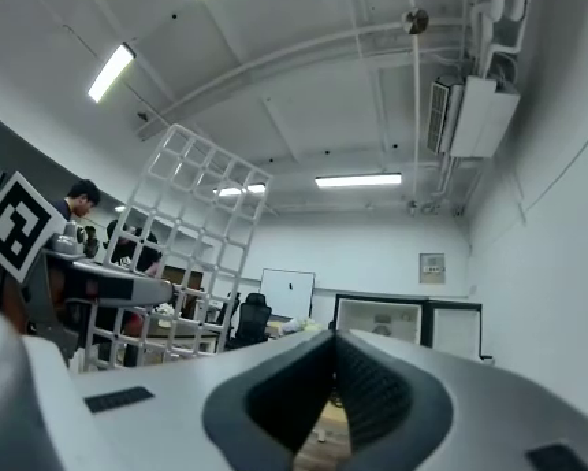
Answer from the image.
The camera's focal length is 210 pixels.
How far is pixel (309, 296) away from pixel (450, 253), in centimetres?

Looks like 265.7 cm.

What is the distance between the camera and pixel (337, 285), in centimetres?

365.0 cm or so.

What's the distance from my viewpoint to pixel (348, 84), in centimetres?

198.9 cm, roughly.

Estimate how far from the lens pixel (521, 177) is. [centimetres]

128.7 cm, roughly.

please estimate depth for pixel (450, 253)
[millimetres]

Around 2931 mm.

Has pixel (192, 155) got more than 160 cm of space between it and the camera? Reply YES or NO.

YES

